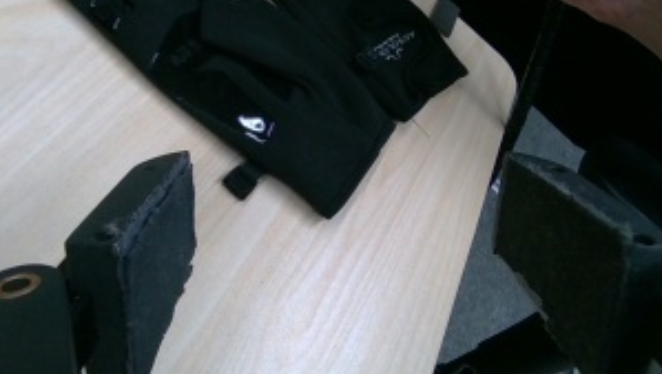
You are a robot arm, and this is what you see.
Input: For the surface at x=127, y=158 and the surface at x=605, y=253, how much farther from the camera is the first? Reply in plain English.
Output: The gap is 12.5 cm.
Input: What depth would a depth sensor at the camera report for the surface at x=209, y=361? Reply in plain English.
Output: Roughly 18.5 cm.
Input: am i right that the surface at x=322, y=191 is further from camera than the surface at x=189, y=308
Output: yes
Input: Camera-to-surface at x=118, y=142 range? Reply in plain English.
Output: About 20.0 cm from the camera.
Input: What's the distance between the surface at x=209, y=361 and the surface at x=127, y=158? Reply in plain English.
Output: I'd say 9.0 cm.
